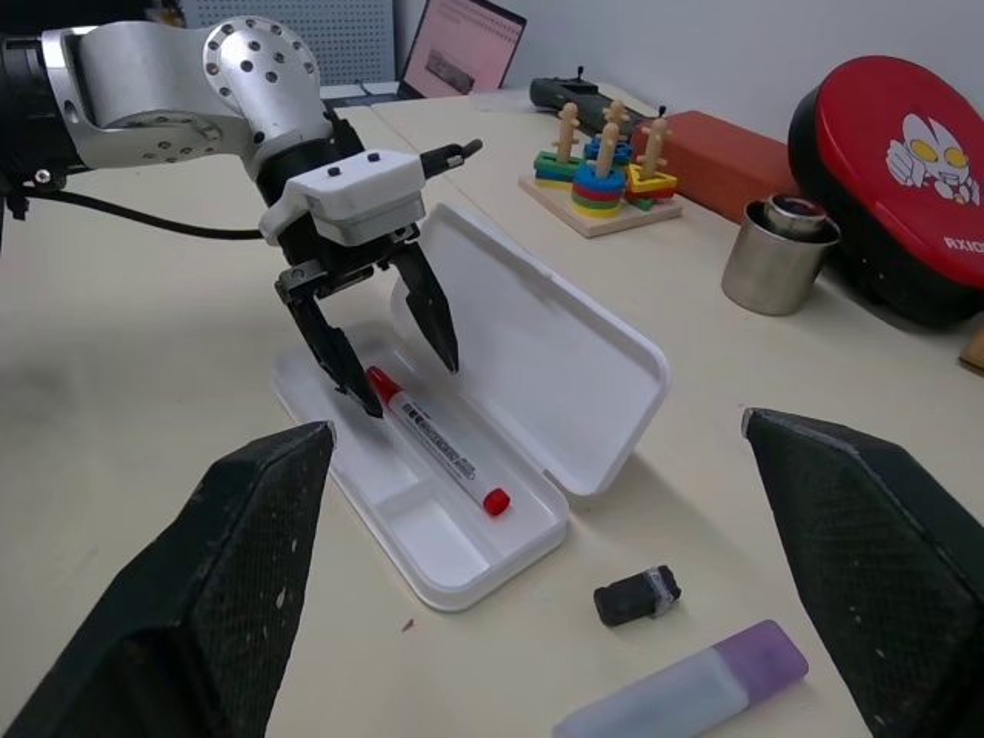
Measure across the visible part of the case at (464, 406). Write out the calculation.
Physical size ≈ 16.3 cm
Edges: (356, 510), (584, 294)
Apparent size = √((584 − 356)² + (510 − 294)²) = 314 px
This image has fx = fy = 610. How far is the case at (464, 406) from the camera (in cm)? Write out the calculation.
Distance from the camera = focal length × physical size / apparent size = 610 × 16.3 / 314 = 31.7 cm
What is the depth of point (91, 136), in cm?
28.0
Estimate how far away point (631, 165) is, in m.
0.619
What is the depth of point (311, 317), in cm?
31.2
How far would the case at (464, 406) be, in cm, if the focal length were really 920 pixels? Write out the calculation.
Distance from the camera = focal length × physical size / apparent size = 920 × 16.3 / 314 = 47.8 cm
